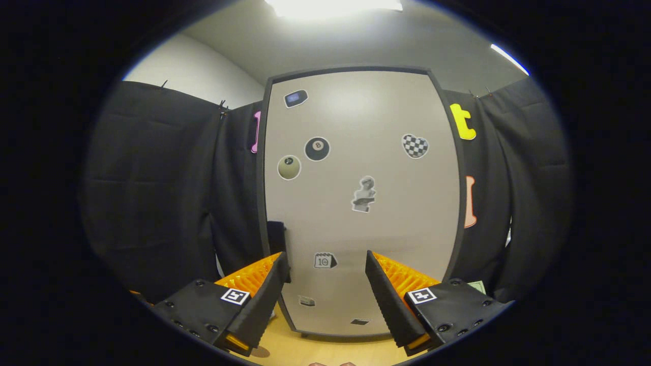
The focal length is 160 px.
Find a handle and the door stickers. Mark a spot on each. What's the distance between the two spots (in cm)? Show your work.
Handle: at (277, 236), depth ≈ 25.9 cm
Door stickers: at (317, 149), depth ≈ 27.6 cm
Gap in the image plane ≈ 18.5 cm
Depth gap = 27.6 - 25.9 = 1.7 cm
Total distance = √(gap in the image plane² + depth gap²) = √(18.5² + 1.7²) = 18.6 cm
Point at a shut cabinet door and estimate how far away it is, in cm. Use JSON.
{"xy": [356, 203], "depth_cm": 26.1}
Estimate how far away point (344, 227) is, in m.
0.265
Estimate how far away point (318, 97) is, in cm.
27.6
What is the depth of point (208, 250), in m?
0.769
